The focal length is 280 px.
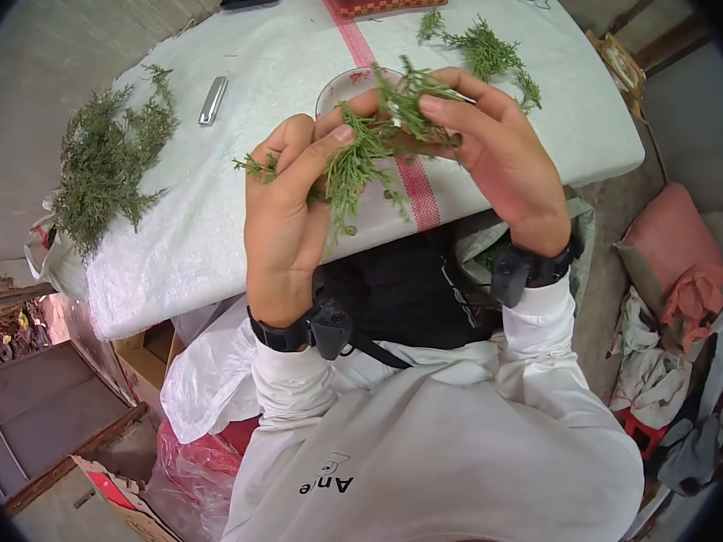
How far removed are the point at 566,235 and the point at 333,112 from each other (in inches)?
8.16

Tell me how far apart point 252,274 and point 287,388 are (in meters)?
0.151

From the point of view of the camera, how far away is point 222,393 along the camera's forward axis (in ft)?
1.663

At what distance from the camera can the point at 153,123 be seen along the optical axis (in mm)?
277

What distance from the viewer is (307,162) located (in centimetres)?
15.9

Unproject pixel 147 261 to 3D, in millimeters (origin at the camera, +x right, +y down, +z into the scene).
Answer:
(-311, -13, 318)

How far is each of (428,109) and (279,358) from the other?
24.9 centimetres

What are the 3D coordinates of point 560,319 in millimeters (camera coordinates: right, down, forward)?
(221, 55, 248)

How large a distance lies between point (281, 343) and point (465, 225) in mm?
372

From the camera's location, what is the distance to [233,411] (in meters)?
0.662

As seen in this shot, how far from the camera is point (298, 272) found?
21.3cm

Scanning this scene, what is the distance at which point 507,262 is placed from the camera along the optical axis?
0.202 metres

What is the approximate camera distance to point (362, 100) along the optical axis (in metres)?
0.159

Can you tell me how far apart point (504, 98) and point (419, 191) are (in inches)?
6.22

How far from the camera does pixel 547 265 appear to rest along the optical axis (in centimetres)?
20.6

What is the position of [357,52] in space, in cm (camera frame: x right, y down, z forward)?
(-0.2, -29.3, 28.9)

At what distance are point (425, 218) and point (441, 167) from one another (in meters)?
0.064

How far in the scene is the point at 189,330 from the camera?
25.93 inches
